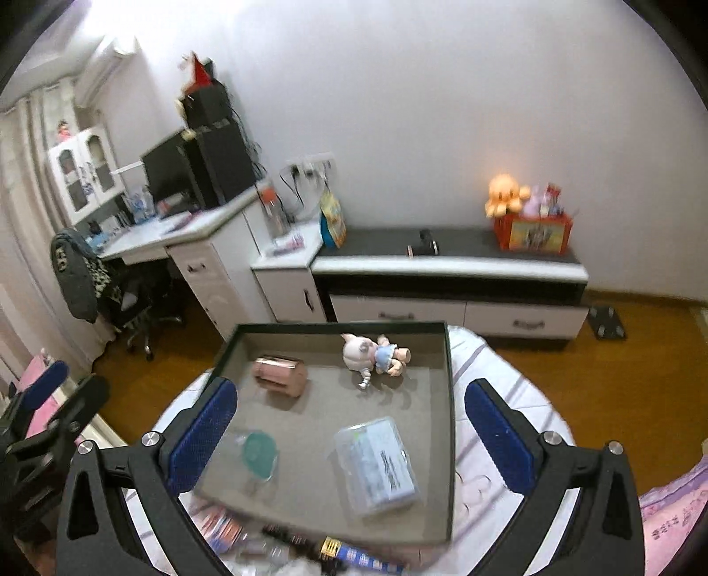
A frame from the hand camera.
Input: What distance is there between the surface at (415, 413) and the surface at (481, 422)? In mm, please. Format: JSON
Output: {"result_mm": 206}
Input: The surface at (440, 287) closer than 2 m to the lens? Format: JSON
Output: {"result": true}
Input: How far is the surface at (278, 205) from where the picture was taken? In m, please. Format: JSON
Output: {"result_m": 1.29}
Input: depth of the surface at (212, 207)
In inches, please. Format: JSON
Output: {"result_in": 43}
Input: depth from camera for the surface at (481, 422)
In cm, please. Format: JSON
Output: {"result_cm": 9}
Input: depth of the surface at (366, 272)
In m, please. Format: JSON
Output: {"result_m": 1.08}
